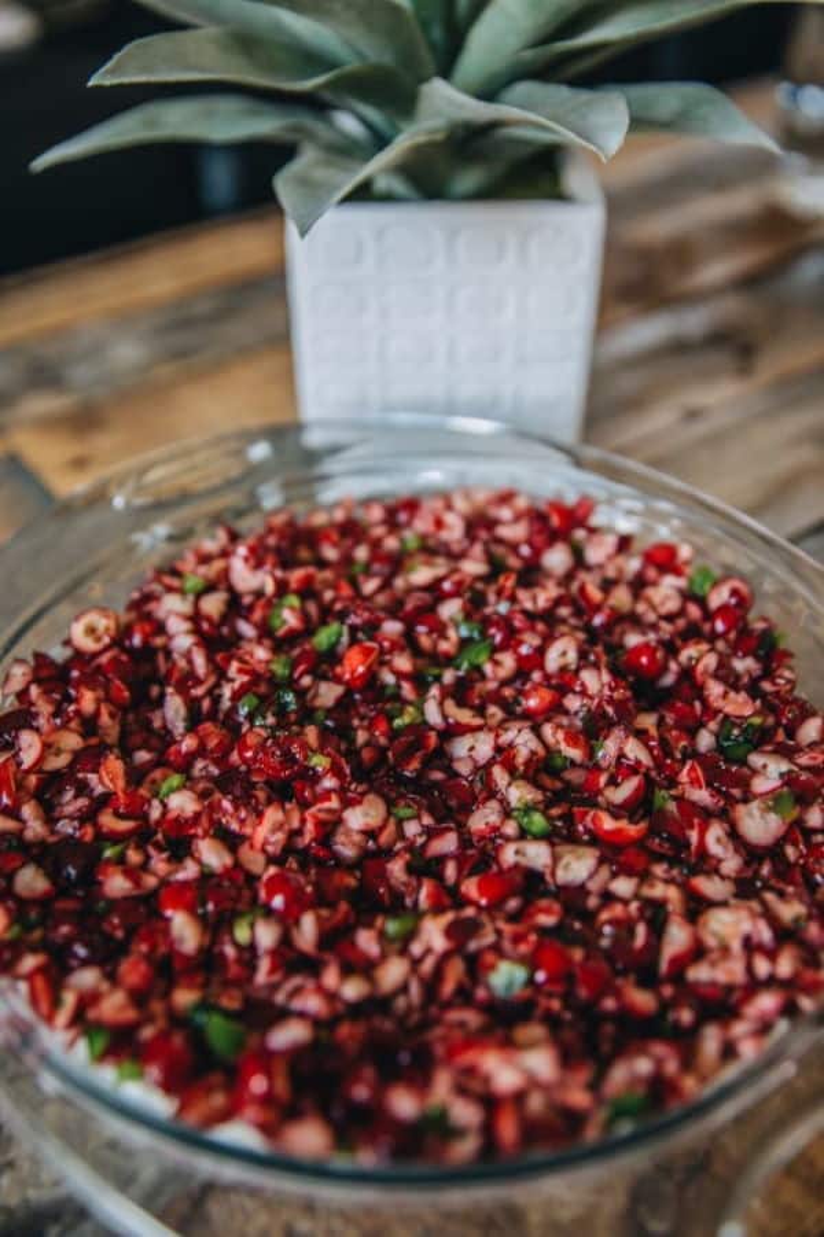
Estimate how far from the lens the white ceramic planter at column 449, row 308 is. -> 0.681 m
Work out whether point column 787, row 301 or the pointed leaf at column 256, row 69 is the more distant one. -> point column 787, row 301
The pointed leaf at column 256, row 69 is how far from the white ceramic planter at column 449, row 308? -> 0.116 m
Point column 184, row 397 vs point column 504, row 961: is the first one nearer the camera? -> no
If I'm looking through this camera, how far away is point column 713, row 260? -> 0.851 m
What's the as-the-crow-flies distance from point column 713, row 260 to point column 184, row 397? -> 0.263 m
